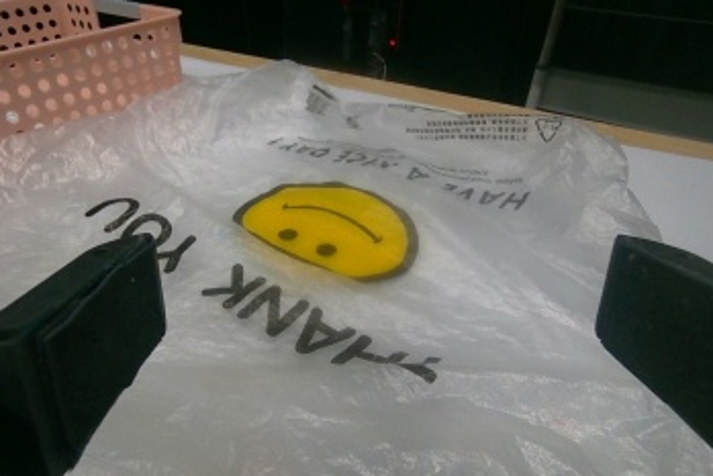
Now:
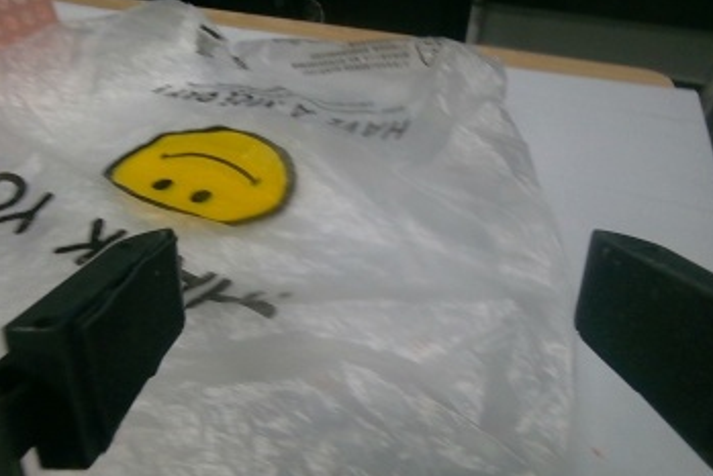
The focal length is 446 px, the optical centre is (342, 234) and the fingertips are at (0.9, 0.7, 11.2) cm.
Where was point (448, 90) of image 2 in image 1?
[572, 168]
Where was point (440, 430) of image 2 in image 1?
out of view
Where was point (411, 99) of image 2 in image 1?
[529, 172]
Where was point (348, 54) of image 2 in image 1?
[464, 124]
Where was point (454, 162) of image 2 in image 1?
[586, 240]
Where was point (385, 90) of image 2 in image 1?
[500, 161]
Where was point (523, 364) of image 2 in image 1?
[689, 459]
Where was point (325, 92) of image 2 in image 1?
[439, 158]
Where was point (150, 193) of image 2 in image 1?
[279, 242]
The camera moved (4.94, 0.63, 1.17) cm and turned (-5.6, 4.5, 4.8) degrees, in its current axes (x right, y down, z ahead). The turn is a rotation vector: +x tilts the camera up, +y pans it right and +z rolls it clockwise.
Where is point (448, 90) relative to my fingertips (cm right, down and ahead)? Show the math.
Match in image 1: (572, 168)
Lens distortion: small
Corrected for the turn = (572, 168) rotated by (5.6, -4.5, -4.8) degrees = (526, 108)
Parallax in x = 526 - 448 = 78 px
Pixels from centre = 526 - 342 = 184 px
Depth = (focal length × move right - pixels from centre × move ahead) / parallax = (446 × 4.94 - 184 × 1.17) / 78 = (2203.24 - 215.28) / 78 = 1987.96 / 78 = 25.5 cm
Right of the camera = (x - centre x) × depth / focal length = (448 - 342) × 25.5 / 446 = 6.1 cm
Down from the camera = (y - centre y) × depth / focal length = (90 - 234) × 25.5 / 446 = -8.2 cm
From the fingertips = (right, down, depth) - fingertips = (6.1, -8.2, 25.5) - (0.9, 0.7, 11.2) = (5.2, -8.9, 14.3) cm
Between the fingers? no
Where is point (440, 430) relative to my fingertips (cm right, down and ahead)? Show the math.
Match in image 1: out of view, so can't triangulate
Depth by eye ≈ 15.2 cm
Right of the camera = (x - centre x) × depth / focal length = (440 - 342) × 15.2 / 446 = 3.3 cm
Down from the camera = (y - centre y) × depth / focal length = (430 - 234) × 15.2 / 446 = 6.7 cm
From the fingertips = (right, down, depth) - fingertips = (3.3, 6.7, 15.2) - (0.9, 0.7, 11.2) = (2.4, 6.0, 4.0) cm
Between the fingers? no
